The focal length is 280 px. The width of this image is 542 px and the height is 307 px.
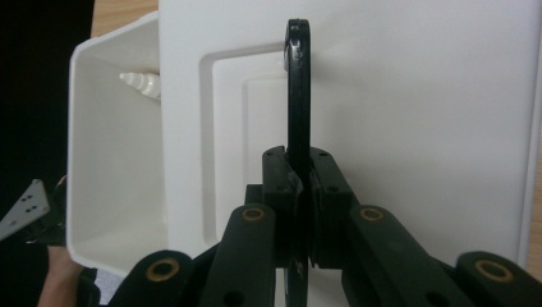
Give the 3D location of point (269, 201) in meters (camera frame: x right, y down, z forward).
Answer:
(0.000, 0.013, 0.078)

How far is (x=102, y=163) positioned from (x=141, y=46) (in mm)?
149

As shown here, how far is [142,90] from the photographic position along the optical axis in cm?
37.1

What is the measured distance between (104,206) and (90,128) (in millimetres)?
96

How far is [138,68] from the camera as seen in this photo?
0.357 metres

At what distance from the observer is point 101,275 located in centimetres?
50.2

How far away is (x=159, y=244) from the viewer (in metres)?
0.338

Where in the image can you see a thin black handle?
[297, 82]

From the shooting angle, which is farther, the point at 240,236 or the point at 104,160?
the point at 104,160

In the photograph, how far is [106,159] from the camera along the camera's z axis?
0.346m

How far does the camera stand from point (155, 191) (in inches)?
15.58

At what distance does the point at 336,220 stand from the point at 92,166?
345 mm

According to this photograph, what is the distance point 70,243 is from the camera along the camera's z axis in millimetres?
307

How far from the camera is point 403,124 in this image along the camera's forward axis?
13.5 centimetres

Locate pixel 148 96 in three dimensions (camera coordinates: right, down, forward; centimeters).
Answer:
(-16.7, -7.8, 38.0)

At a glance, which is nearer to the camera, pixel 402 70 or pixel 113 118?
pixel 402 70

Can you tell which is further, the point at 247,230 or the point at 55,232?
the point at 55,232

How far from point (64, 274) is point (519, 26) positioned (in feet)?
1.955
